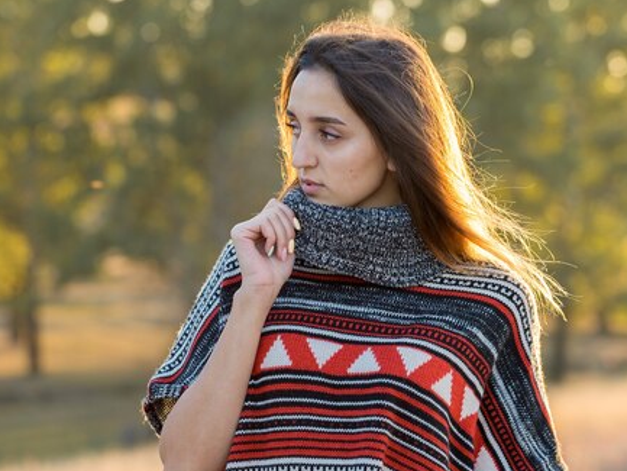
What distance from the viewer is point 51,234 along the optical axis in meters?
29.4

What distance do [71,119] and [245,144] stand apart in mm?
5103

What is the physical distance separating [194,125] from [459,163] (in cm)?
2396

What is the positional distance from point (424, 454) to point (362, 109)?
722mm

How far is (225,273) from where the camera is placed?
290 cm

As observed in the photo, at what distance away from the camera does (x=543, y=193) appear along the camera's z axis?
92.7ft

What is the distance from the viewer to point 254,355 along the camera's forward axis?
2.72 m

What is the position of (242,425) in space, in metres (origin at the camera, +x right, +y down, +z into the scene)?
(-0.15, 0.39, 2.75)

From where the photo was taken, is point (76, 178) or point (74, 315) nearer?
point (76, 178)

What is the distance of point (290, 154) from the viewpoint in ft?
10.2

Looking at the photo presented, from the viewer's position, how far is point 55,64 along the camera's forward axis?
104ft

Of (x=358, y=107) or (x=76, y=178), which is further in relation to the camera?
(x=76, y=178)

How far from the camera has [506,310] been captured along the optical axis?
2867 mm

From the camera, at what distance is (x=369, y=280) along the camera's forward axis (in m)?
2.82

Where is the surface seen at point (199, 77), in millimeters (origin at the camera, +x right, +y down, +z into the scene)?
(-2263, -3122, 26605)

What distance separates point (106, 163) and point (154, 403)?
24.9m

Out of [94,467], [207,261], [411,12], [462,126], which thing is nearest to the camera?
[462,126]

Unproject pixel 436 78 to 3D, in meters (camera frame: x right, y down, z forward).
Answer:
(0.27, -0.34, 2.94)

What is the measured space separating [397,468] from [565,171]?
2375 centimetres

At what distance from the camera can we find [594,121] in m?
30.4

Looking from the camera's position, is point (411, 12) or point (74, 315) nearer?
point (411, 12)

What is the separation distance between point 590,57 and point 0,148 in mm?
14522

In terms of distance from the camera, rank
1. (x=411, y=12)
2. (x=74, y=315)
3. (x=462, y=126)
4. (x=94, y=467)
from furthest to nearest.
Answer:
(x=74, y=315), (x=411, y=12), (x=94, y=467), (x=462, y=126)
